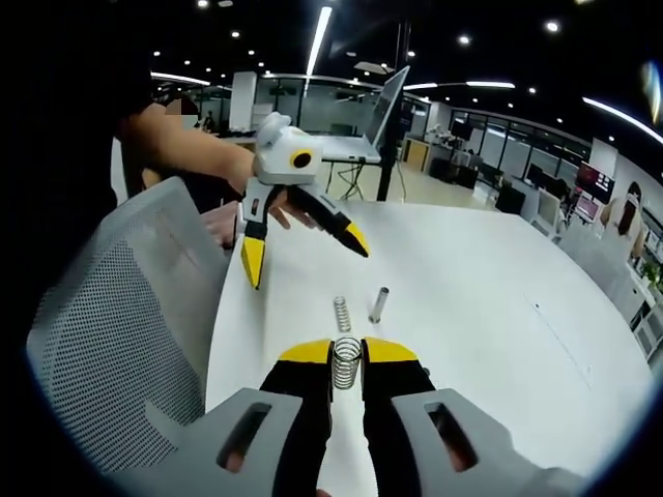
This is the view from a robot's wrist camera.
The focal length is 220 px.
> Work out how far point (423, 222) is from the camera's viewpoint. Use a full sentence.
In camera coordinates, point (423, 222) has a depth of 58.7 centimetres.
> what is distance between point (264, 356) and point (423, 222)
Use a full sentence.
The direct distance between point (264, 356) and point (423, 222) works out to 52.5 centimetres.
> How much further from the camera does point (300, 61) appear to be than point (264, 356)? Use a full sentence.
Point (300, 61) is farther from the camera than point (264, 356) by 395.3 centimetres.
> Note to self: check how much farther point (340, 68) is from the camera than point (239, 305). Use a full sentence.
The camera's distance to point (340, 68) is greater than its distance to point (239, 305) by 416.2 centimetres.
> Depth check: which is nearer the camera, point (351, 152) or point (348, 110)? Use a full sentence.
Of point (351, 152) and point (348, 110), the lower depth value goes to point (351, 152).
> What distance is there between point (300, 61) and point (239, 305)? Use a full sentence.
The distance of point (300, 61) from point (239, 305) is about 629.0 centimetres.
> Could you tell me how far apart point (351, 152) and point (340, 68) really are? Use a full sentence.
A string stretched from point (351, 152) to point (340, 68) would measure 592.0 centimetres.
